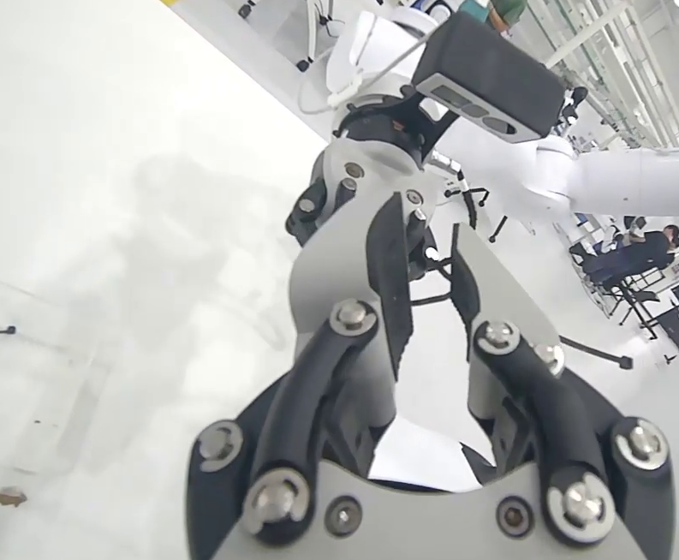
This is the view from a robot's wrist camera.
[request] depth of the surface at x=279, y=357
(in meters) A rough figure will do. Digits only.
[reply] 0.42
[request] How far away from the viewer does the surface at x=556, y=45 sit in meters? A rough figure will do. Digits only.
[reply] 4.77
[request] Depth reading at the surface at x=210, y=211 in meters? A rough figure will do. Digits only.
[reply] 0.45
[request] Estimate how far from the lens the surface at x=369, y=223 is. (in meters) A rough figure will do. Digits only.
[reply] 0.12
[request] How far is it from the surface at x=556, y=45 over to the surface at x=210, y=211 in meters? A rough figure will do. Digits only.
[reply] 6.11
[request] So how far is the surface at x=187, y=60 from the surface at x=324, y=36 in meters? A rough figure will do. Digits only.
[reply] 2.51
[request] How far apart are the surface at x=279, y=357 and the surface at x=122, y=77 in real space, point to point in meters? A rough figure will do. Digits only.
[reply] 0.34
